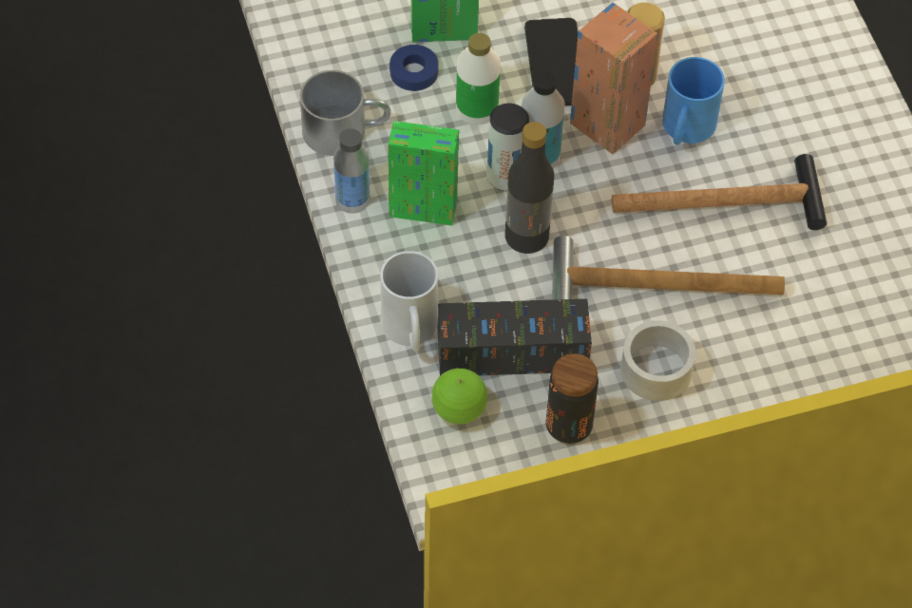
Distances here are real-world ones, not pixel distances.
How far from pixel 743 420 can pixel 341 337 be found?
57.56 inches

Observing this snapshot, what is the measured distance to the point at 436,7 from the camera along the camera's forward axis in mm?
3320

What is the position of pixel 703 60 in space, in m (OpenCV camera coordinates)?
(0.340, -0.335, 3.251)

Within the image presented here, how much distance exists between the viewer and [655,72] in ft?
10.909

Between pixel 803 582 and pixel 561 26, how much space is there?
860 millimetres

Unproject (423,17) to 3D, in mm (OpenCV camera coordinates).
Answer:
(-46, -404, 3337)

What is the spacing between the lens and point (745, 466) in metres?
2.868

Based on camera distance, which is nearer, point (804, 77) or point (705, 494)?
point (705, 494)

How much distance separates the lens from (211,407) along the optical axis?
159.92 inches

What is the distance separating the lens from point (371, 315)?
10.250ft

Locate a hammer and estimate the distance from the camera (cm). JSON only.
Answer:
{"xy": [737, 196], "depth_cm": 321.3}

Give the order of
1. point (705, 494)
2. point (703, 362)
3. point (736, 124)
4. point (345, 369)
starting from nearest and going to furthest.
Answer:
point (705, 494)
point (703, 362)
point (736, 124)
point (345, 369)

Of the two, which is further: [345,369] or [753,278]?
[345,369]

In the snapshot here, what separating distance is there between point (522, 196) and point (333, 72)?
35.4 cm

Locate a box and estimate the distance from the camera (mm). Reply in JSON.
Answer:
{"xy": [511, 335], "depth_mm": 3025}

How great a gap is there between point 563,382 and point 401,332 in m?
0.263

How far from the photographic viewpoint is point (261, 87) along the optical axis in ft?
14.591

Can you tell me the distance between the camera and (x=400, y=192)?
10.369 feet

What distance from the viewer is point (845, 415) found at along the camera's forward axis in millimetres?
2835
